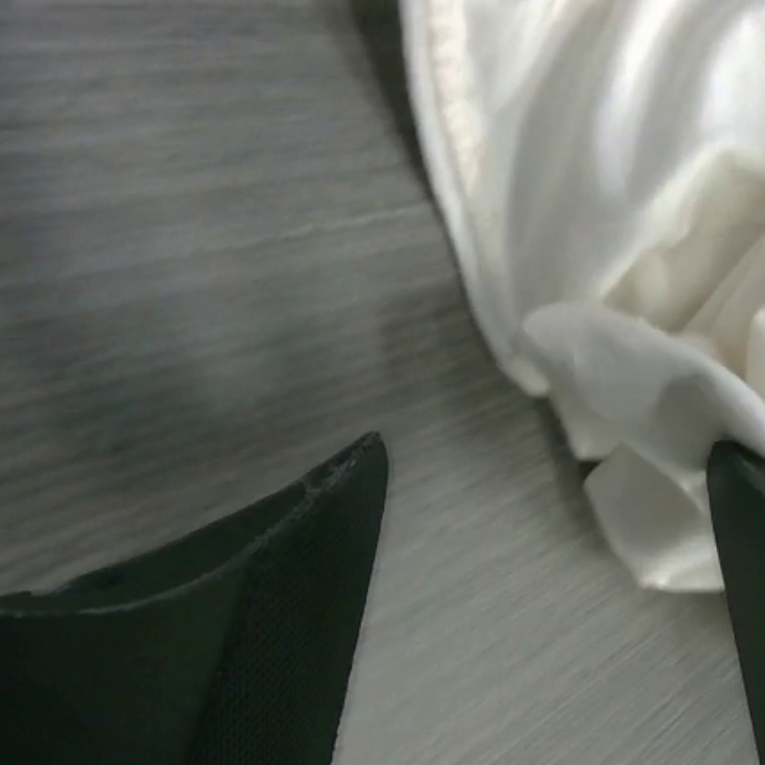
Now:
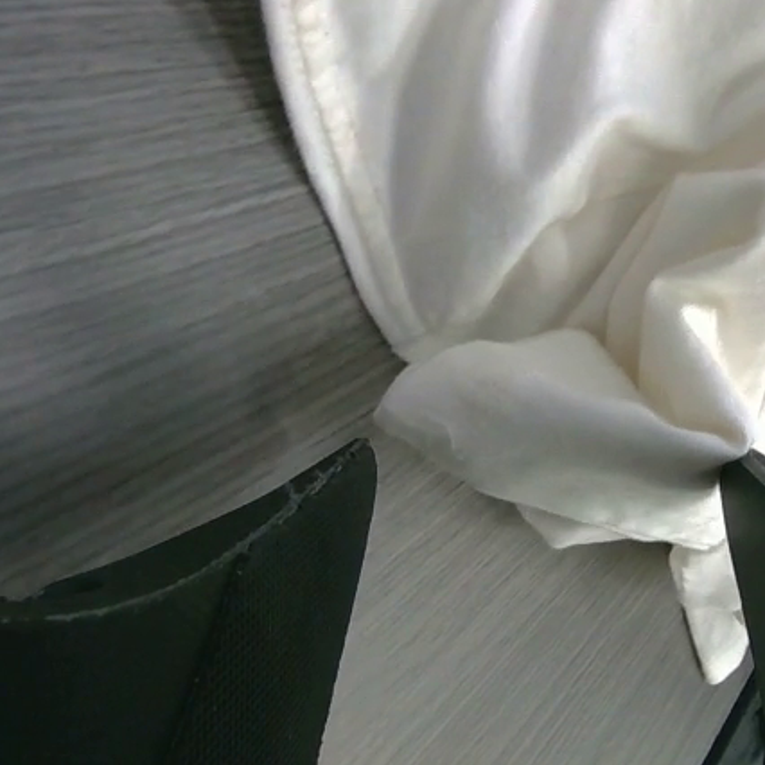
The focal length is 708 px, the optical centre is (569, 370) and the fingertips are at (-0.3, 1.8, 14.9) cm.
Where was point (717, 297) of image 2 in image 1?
out of view
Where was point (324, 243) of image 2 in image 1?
[442, 258]
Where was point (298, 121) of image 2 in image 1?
[428, 145]
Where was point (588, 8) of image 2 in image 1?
[699, 46]
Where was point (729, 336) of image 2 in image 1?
out of view
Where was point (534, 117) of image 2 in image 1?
[640, 148]
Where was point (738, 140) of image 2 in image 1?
out of view
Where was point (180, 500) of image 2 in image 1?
[285, 471]
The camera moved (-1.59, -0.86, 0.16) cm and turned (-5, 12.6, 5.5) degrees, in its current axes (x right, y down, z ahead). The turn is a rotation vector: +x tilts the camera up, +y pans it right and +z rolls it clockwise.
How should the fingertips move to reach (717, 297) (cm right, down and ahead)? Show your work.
Match in image 1: out of view, so can't triangulate
Estimated depth ≈ 14.7 cm
Right of the camera = (x − centre x) × depth / focal length = (717 − 569) × 14.7 / 708 = 3.1 cm
Down from the camera = (y − centre y) × depth / focal length = (297 − 370) × 14.7 / 708 = -1.5 cm
From the fingertips = (right, down, depth) − fingertips = (3.1, -1.5, 14.7) − (-0.3, 1.8, 14.9) = (3.4, -3.3, -0.2) cm
Would closing now pinch that exact spot? no
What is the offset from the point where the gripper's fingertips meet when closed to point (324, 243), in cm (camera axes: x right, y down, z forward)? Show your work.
Match in image 1: (442, 258)
Lens distortion: small
Corrected for the turn = (442, 258) rotated by (5, -12.6, -5.5) degrees = (253, 205)
Disparity in x = 253 − 324 = -71 px
Pixels from centre = 253 − 569 = -316 px
Depth = (focal length × move right − pixels from centre × move ahead) / disparity = (708 × (-1.59) − (-316) × 0.16) / (-71) = (-1125.72 − (-50.56)) / (-71) = -1075.16 / (-71) = 15.1 cm
Right of the camera = (x − centre x) × depth / focal length = (324 − 569) × 15.1 / 708 = -5.2 cm
Down from the camera = (y − centre y) × depth / focal length = (243 − 370) × 15.1 / 708 = -2.7 cm
From the fingertips = (right, down, depth) − fingertips = (-5.2, -2.7, 15.1) − (-0.3, 1.8, 14.9) = (-4.9, -4.5, 0.2) cm
Would closing now pinch that exact spot? no
